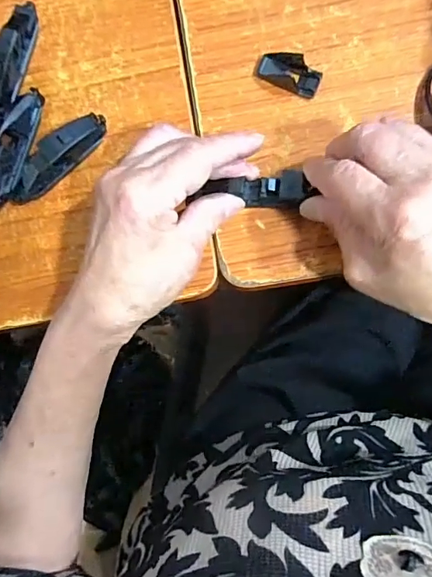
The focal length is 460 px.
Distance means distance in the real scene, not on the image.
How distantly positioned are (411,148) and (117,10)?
233 millimetres

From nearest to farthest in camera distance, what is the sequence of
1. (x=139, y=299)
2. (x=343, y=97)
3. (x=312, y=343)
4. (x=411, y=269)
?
(x=411, y=269), (x=139, y=299), (x=343, y=97), (x=312, y=343)

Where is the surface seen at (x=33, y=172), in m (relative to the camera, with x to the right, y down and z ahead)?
(-0.126, -0.079, 0.325)

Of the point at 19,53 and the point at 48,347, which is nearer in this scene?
the point at 48,347

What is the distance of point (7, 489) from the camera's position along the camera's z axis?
275mm

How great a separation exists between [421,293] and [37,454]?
0.24m

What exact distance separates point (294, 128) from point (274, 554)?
0.849 ft

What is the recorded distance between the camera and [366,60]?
0.32 metres

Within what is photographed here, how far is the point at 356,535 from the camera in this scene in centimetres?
22.2

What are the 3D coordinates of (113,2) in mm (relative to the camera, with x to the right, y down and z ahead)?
(-73, -201, 344)

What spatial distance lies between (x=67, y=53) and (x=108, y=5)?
0.04 metres

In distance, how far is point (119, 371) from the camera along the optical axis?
782mm

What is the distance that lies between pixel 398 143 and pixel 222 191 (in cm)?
10.5

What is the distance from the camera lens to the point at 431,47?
32.0 cm

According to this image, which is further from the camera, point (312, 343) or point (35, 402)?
point (312, 343)

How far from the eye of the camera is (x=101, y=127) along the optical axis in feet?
1.07

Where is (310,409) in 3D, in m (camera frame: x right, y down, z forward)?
(0.078, 0.100, 0.377)

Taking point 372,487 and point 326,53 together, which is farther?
point 326,53

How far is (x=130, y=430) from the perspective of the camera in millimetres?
790

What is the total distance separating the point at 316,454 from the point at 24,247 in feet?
0.82

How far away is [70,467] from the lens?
29.0cm

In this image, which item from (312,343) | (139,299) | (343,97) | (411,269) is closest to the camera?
(411,269)

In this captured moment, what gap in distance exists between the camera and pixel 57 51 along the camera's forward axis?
0.34m
